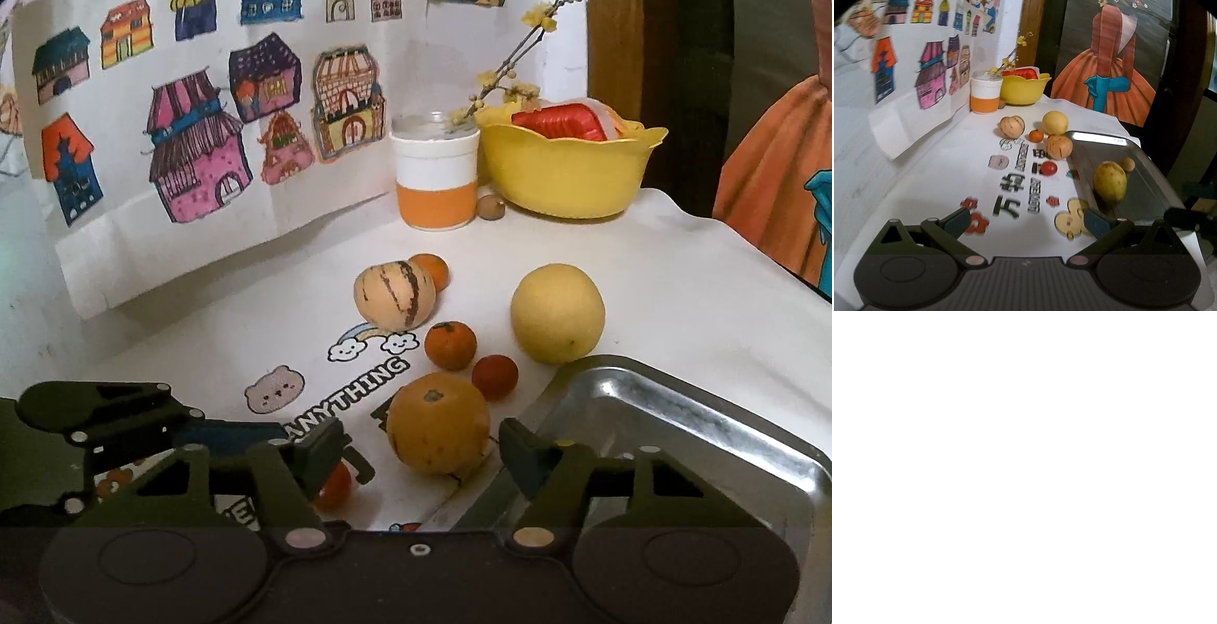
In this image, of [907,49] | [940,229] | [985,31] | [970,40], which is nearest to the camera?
[940,229]

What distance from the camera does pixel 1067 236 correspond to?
187 millimetres

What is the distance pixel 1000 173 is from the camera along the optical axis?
26.2 cm

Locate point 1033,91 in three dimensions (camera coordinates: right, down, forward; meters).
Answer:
(0.021, -0.217, 0.489)

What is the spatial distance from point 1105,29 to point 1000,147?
0.822m

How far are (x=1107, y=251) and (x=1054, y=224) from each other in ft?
0.467

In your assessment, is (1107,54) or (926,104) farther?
(1107,54)

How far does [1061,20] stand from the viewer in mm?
625

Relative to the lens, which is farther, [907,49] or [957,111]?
[957,111]

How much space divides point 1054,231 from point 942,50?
0.317m

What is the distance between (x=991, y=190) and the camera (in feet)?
0.755

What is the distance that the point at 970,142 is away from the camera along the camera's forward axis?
0.319m

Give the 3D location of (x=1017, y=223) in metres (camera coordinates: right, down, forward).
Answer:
(-0.011, 0.066, 0.194)

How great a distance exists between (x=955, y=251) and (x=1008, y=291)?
0.031 metres

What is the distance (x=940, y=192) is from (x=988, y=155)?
0.365 ft

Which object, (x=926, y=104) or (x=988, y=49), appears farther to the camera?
(x=988, y=49)

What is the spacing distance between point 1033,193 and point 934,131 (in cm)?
21.4

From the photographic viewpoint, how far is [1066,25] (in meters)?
0.635

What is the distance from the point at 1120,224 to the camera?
0.279ft

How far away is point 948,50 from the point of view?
0.237 m

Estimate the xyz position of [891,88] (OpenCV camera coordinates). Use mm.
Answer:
(-169, -96, 158)

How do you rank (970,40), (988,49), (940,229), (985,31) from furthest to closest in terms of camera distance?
(988,49) > (985,31) > (970,40) > (940,229)

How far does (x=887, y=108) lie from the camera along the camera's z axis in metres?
0.162
